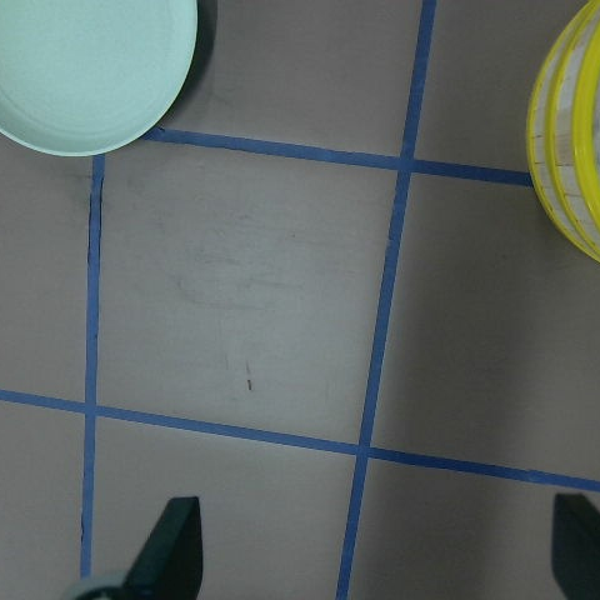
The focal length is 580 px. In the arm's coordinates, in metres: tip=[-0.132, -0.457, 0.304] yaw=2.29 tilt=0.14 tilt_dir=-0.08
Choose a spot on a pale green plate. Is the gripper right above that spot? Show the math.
Pale green plate: at (73, 78)
Where the gripper would land: (382, 295)
Error right in the picture ≈ -0.239 m
Error up in the picture ≈ 0.170 m
Picture right, in the arm's axes = (cos(yaw), sin(yaw)) = (cos(2.29), sin(2.29)) = (-0.659, 0.752)
Picture up, in the arm's axes = (-sin(yaw), cos(yaw)) = (-0.752, -0.659)
Move = error right * picture right + error up * picture up = -0.239 * (-0.659, 0.752) + 0.170 * (-0.752, -0.659) = (0.030, -0.292) m
Goal = tip + move = (-0.132, -0.457) + (0.030, -0.292) = (-0.102, -0.749) m
Distance to move = sqrt(0.030^2 + (-0.292)^2) = 0.294 m
Lined up (within 0.02 m)? 0.294 >= 0.02, so no
